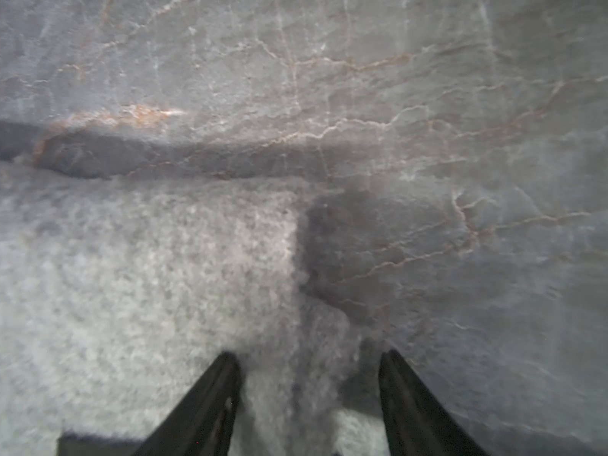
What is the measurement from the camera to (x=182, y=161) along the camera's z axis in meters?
0.12

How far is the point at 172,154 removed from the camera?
12.2 cm

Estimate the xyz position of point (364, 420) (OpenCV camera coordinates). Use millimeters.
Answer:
(25, 73, 106)

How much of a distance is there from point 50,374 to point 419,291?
145 mm

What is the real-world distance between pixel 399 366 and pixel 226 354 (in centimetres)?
5.8

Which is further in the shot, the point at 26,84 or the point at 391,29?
the point at 26,84

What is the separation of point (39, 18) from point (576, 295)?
0.916 feet

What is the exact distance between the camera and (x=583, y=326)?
0.09 meters

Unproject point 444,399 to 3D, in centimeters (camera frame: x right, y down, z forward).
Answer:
(5.4, 6.1, 9.8)

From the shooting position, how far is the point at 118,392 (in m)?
0.10

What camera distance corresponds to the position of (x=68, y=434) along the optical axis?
103 millimetres

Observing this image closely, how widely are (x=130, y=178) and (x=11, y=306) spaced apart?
0.06 meters

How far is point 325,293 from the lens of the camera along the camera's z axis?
0.11 m

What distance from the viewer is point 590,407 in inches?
3.43

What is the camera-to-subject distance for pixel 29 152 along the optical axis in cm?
14.5

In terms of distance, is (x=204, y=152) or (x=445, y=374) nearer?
(x=445, y=374)

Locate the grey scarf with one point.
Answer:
[137,276]
